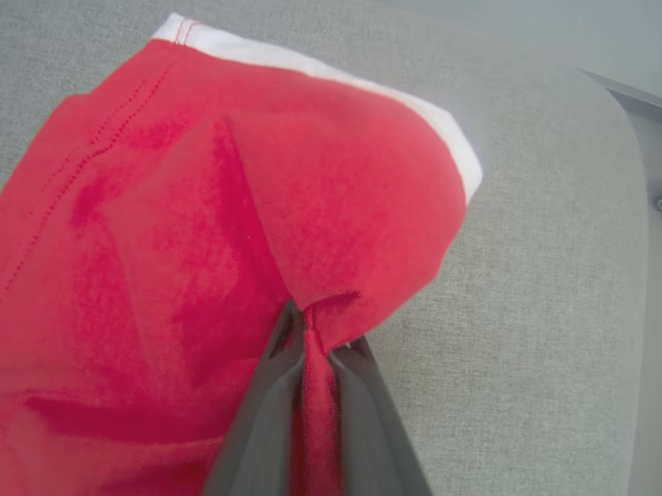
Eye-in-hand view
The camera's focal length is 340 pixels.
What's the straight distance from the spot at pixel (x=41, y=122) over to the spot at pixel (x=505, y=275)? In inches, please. Close to 9.6 in.
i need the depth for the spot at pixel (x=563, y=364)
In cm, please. Its depth is about 18.9 cm.
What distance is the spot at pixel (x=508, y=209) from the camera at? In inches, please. Estimated at 7.9 in.
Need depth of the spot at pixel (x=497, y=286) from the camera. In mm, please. Depth: 188 mm.
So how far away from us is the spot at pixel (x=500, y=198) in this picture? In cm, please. About 20.1 cm.
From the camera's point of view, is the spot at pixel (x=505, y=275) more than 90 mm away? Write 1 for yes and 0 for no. 1
